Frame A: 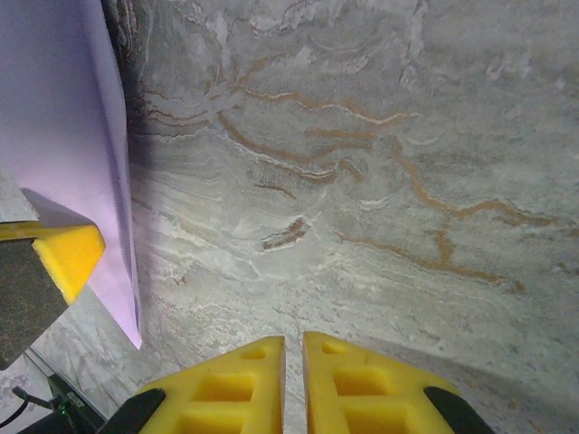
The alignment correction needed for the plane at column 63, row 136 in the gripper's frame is 108 millimetres to the left and 36 millimetres up.
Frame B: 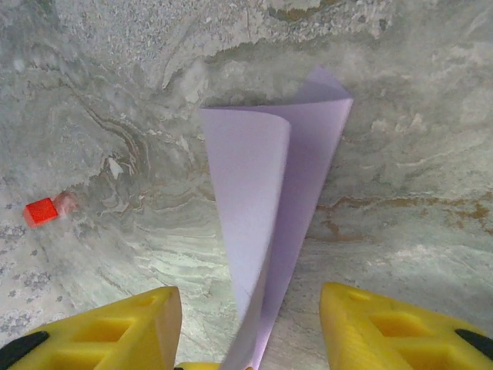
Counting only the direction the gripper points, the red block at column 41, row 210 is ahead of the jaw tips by 298 millimetres.
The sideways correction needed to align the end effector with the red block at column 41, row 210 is 292 millimetres to the left.
